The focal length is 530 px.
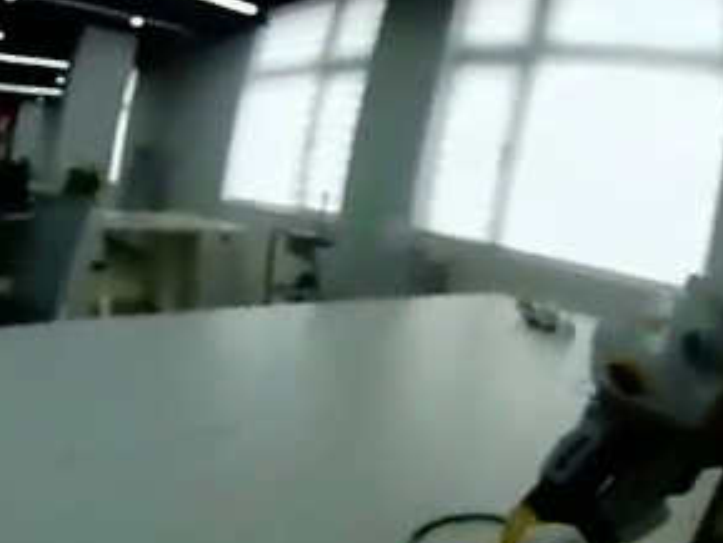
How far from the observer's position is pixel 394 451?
2.273ft

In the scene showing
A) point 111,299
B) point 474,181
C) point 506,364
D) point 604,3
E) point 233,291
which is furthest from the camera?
point 111,299

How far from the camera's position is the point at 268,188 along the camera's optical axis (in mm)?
4147

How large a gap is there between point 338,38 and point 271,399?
11.192ft

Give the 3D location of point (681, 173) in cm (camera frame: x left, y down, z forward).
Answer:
(-142.2, -48.5, 205.8)

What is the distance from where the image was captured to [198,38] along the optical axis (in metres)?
5.201

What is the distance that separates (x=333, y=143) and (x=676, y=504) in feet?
11.016

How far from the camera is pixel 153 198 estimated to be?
18.506 feet

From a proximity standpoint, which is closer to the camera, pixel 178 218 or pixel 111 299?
pixel 178 218

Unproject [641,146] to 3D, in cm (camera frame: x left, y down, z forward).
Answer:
(-128.6, -63.0, 220.1)

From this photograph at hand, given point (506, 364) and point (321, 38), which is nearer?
point (506, 364)

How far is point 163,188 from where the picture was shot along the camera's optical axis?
17.910 feet

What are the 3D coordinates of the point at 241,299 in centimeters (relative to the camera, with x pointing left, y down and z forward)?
(88.2, 17.9, 376.6)

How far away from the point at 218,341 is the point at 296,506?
63.3 centimetres

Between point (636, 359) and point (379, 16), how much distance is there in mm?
3647

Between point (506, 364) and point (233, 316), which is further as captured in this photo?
point (233, 316)

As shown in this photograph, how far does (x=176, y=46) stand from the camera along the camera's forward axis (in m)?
5.584

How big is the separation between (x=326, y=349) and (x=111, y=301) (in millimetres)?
3993

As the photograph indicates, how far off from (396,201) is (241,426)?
258.7cm

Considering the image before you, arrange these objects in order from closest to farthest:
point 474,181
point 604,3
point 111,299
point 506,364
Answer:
point 506,364
point 604,3
point 474,181
point 111,299

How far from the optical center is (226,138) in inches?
181.50

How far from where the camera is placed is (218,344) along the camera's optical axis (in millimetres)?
1089

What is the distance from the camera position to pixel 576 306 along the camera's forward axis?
243.9 cm
